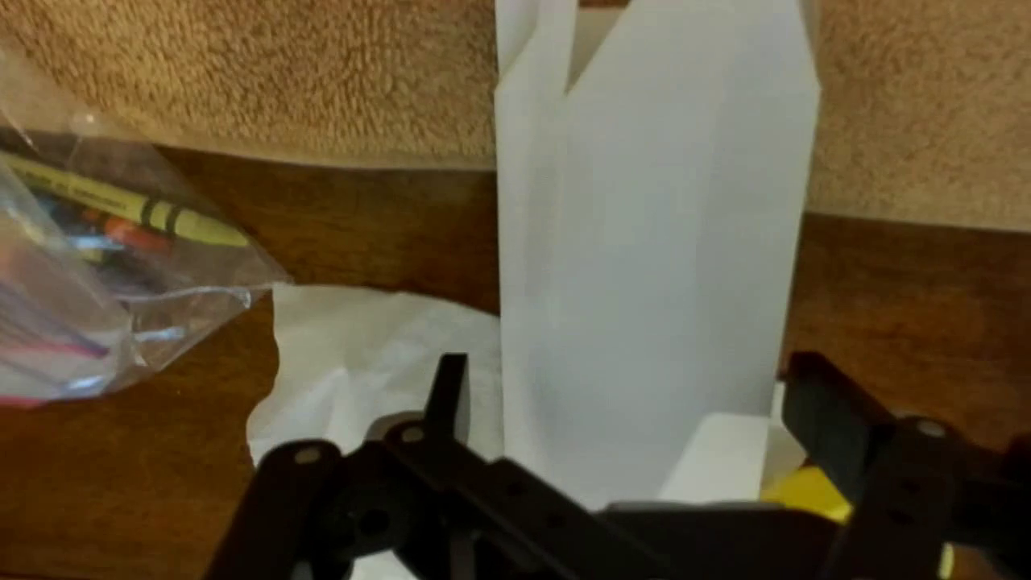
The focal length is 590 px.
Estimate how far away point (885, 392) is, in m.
0.204
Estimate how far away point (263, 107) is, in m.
0.161
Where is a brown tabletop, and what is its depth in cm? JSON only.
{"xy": [387, 229], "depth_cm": 17.8}
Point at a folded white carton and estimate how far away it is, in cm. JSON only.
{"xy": [652, 242], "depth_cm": 15.1}
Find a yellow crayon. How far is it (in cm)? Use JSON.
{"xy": [112, 197], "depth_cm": 16.8}
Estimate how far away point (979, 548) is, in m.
0.115
